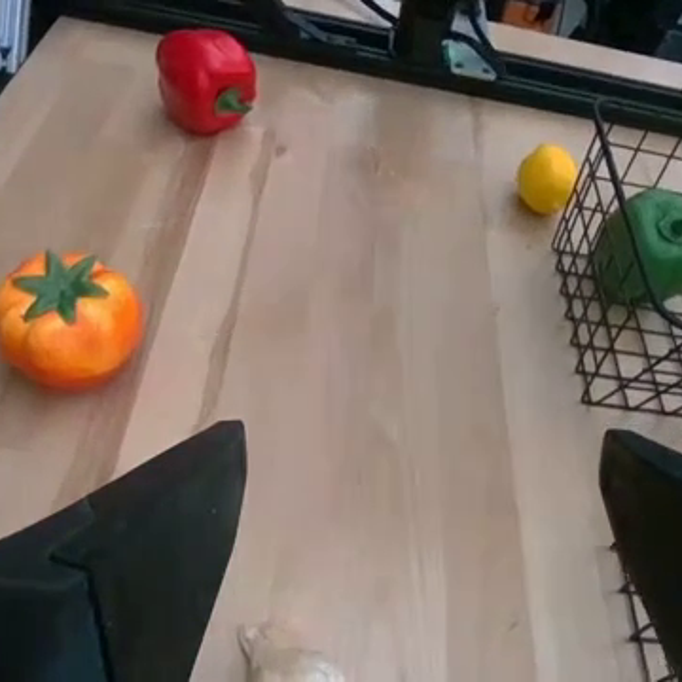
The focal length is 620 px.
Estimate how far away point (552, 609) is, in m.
0.34
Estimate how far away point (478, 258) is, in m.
0.50
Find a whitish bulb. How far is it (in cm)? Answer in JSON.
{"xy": [266, 635], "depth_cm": 30.2}
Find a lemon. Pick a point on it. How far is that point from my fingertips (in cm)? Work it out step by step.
Where the fingertips would meet: at (432, 450), depth ≈ 10.9 cm
Lemon: at (548, 171), depth ≈ 52.2 cm
Ahead = object depth - fingertip depth = 52.2 - 10.9 = 41.3 cm
Right of the fingertips ≈ 13.9 cm
Down from the fingertips ≈ -16.7 cm
Total distance = sqrt(ahead^2 + right^2 + down^2) = sqrt(41.3^2 + 13.9^2 + (-16.7)^2) = 46.7 cm
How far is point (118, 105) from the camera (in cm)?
53.2
